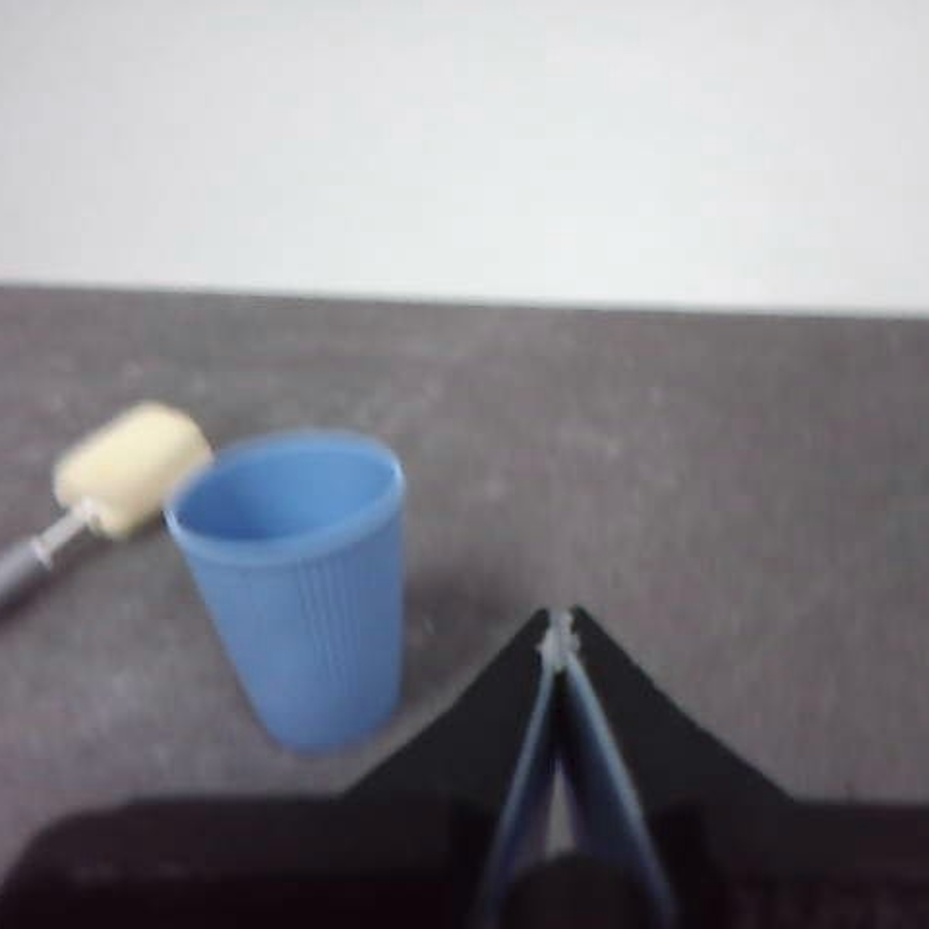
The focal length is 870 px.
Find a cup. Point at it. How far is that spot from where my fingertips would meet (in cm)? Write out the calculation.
Where the fingertips would meet: pixel (560, 630), depth ≈ 13.4 cm
Cup: pixel (289, 527), depth ≈ 36.2 cm
Ahead = object depth − fingertip depth = 36.2 − 13.4 = 22.8 cm
Right of the fingertips ≈ -11.3 cm
Down from the fingertips ≈ 0.1 cm
Distance = √(ahead² + right² + down²) = √(22.8² + (-11.3)² + 0.1²) = 25.4 cm
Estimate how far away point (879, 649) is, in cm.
38.4
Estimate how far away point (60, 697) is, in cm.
37.7
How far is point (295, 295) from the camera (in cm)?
85.2
